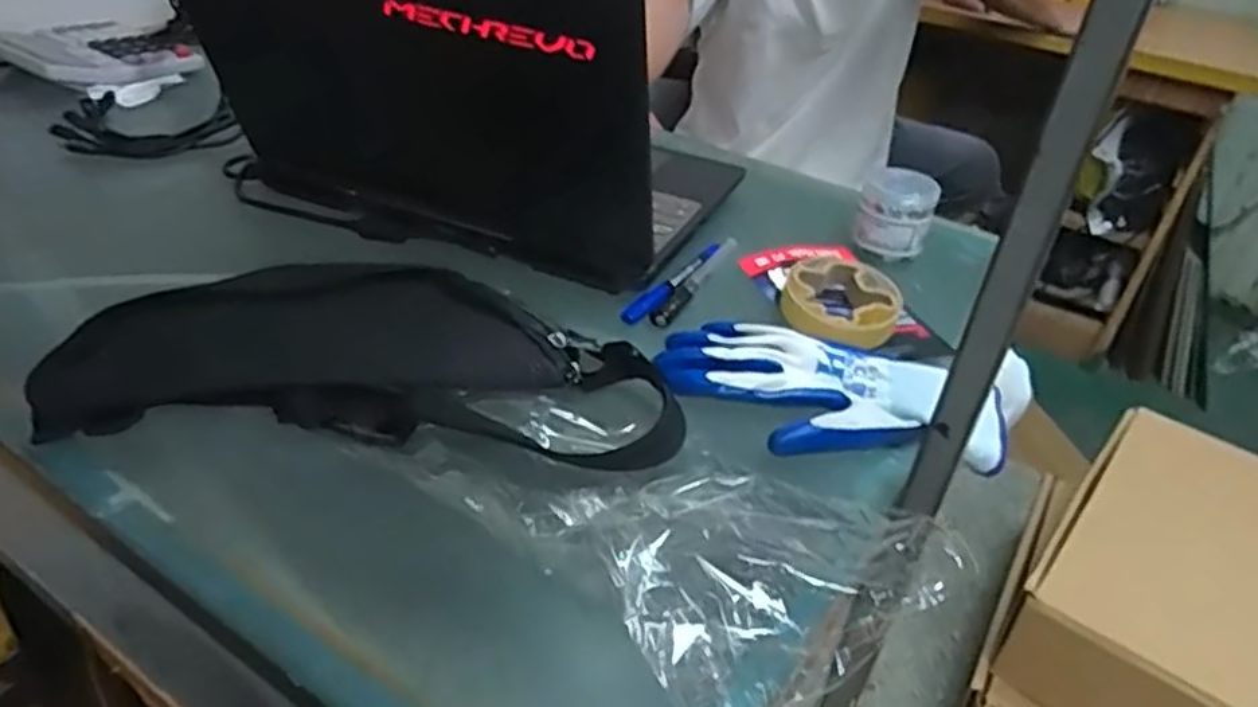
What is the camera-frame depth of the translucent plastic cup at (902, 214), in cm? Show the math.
Opposite edges: (909, 169), (881, 258)
Physical size across the line of sight ≈ 7.7 cm
Apparent size = √((909 - 881)² + (258 - 169)²) = 93 px
Focal length ≈ 840 px
Depth = focal length × physical size / apparent size = 840 × 7.7 / 93 = 69.5 cm
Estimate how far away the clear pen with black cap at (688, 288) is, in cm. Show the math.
Opposite edges: (736, 240), (654, 325)
Physical size across the line of sight ≈ 8.9 cm
Apparent size = √((736 - 654)² + (325 - 240)²) = 118 px
Depth = focal length × physical size / apparent size = 840 × 8.9 / 118 = 63.4 cm
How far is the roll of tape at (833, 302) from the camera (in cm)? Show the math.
Opposite edges: (783, 284), (899, 316)
Physical size across the line of sight ≈ 8.5 cm
Apparent size = √((899 - 783)² + (316 - 284)²) = 120 px
Depth = focal length × physical size / apparent size = 840 × 8.5 / 120 = 59.5 cm
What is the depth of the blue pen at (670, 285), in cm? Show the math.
Opposite edges: (620, 318), (719, 247)
Physical size across the line of sight ≈ 9.0 cm
Apparent size = √((719 - 620)² + (318 - 247)²) = 122 px
Depth = focal length × physical size / apparent size = 840 × 9.0 / 122 = 62.0 cm
